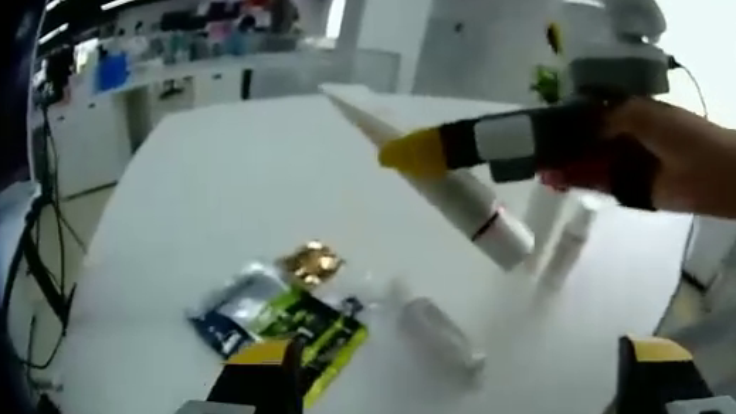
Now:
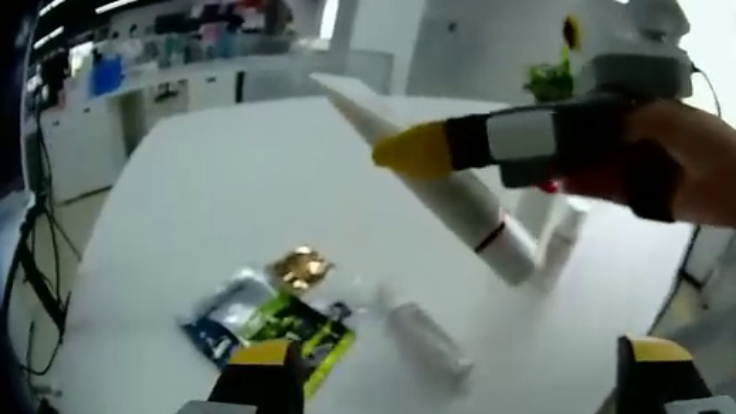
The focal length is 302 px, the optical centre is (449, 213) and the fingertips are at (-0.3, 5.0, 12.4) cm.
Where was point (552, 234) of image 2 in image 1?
[562, 232]
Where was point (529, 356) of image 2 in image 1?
[537, 355]
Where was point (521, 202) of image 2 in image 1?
[531, 200]
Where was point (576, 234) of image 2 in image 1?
[586, 233]
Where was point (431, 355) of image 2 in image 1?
[444, 349]
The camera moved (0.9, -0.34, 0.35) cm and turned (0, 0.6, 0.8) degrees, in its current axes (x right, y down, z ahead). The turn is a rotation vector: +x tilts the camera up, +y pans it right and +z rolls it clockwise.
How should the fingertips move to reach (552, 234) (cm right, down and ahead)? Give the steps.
Match in image 1: (562, 232)
Lens distortion: small
With the camera's turn undone = (562, 232) rotated by (0, -0.6, -0.8) degrees = (559, 230)
Shift in x = 559 - 552 = 7 px, too small to triangulate
Estimated depth ≈ 32.3 cm
Right of the camera ≈ 11.5 cm
Down from the camera ≈ 2.4 cm
From the fingertips = (right, down, depth) - fingertips = (11.5, 2.4, 32.3) - (-0.3, 5.0, 12.4) = (11.8, -2.6, 19.9) cm
Between the fingers? no
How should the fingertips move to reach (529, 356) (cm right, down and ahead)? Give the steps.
Match in image 1: (537, 355)
Lens distortion: too large to triangulate
Estimated depth ≈ 27.0 cm
Right of the camera ≈ 8.0 cm
Down from the camera ≈ 14.3 cm
From the fingertips = (right, down, depth) - fingertips = (8.0, 14.3, 27.0) - (-0.3, 5.0, 12.4) = (8.3, 9.3, 14.6) cm
Between the fingers? no
